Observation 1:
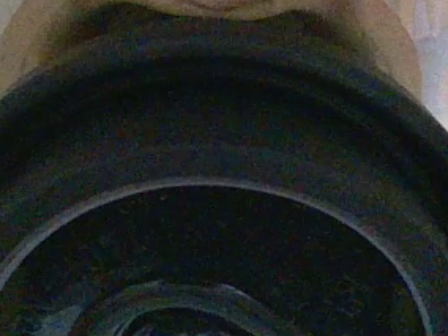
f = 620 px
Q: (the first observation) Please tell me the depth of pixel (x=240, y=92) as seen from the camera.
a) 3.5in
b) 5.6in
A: a)
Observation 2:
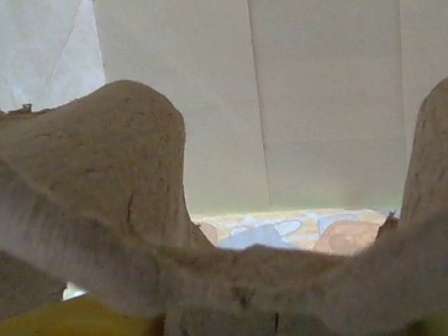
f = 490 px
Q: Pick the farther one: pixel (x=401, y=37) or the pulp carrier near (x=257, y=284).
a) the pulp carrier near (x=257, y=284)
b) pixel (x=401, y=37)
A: b)
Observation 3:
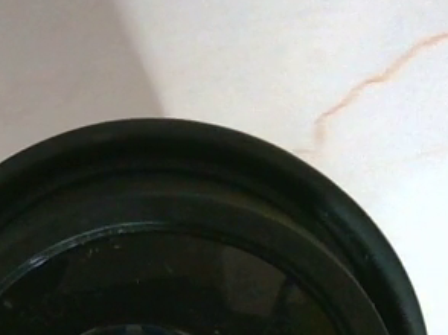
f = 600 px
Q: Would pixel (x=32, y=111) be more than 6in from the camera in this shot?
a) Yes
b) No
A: a)
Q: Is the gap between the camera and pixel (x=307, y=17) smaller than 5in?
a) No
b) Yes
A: a)
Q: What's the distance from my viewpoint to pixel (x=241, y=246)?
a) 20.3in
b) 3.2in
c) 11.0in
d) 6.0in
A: b)
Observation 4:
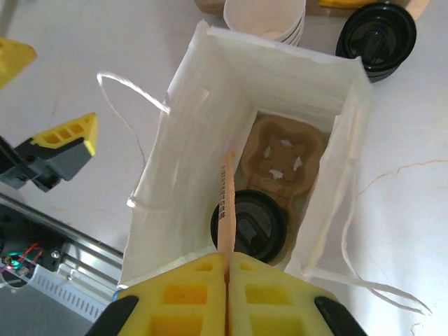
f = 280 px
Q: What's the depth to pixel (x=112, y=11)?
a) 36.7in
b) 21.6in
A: b)
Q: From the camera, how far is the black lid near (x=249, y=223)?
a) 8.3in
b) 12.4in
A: b)
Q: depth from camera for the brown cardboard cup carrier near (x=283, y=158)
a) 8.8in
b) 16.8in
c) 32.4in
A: b)
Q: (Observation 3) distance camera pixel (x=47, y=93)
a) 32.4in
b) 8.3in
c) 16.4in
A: b)
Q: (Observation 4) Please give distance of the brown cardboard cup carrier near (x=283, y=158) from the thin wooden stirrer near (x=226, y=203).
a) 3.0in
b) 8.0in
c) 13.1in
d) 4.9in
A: c)
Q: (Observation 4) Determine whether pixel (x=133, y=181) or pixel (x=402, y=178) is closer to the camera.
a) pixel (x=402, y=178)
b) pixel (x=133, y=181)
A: a)
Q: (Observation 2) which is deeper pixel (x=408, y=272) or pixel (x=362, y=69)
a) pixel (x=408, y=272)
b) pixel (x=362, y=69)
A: b)
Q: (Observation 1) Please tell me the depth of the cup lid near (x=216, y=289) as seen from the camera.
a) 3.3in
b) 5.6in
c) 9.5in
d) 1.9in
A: a)
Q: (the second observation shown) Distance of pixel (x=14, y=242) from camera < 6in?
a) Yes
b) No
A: a)
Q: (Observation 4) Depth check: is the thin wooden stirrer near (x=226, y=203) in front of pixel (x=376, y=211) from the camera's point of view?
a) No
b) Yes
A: b)
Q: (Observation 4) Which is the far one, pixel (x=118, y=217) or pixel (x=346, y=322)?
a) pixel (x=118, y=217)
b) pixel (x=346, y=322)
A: a)
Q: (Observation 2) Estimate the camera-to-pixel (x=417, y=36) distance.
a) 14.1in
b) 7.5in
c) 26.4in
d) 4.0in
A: b)
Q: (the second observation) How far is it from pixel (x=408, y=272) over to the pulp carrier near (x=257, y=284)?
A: 0.9in
